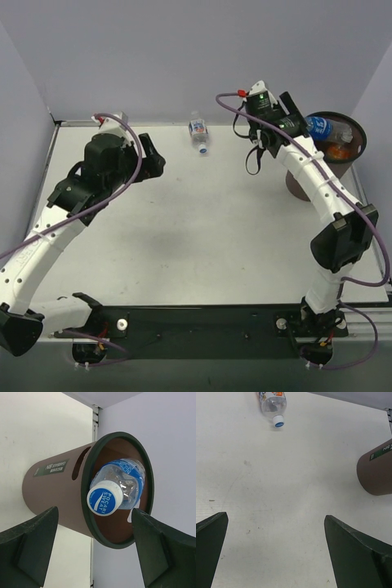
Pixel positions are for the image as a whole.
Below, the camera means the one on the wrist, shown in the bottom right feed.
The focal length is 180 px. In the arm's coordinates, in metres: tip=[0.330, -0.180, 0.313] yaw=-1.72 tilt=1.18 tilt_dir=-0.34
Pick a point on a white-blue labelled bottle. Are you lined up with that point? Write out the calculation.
White-blue labelled bottle: at (271, 397)
Going straight down, the gripper lands at: (226, 532)
Gap right in the picture ≈ 0.073 m
Gap up in the picture ≈ 0.339 m
Picture right, in the arm's axes = (cos(yaw), sin(yaw)) = (cos(-1.72), sin(-1.72)) = (-0.149, -0.989)
Picture up, in the arm's axes = (-sin(yaw), cos(yaw)) = (0.989, -0.149)
Move = gap right · picture right + gap up · picture up = 0.073 · (-0.149, -0.989) + 0.339 · (0.989, -0.149) = (0.324, -0.123) m
New position = tip + move = (0.330, -0.180) + (0.324, -0.123) = (0.654, -0.303) m
Distance to move = √(0.324² + (-0.123)²) = 0.347 m
Lined up (within 0.02 m)? 0.347 ≥ 0.02, so no
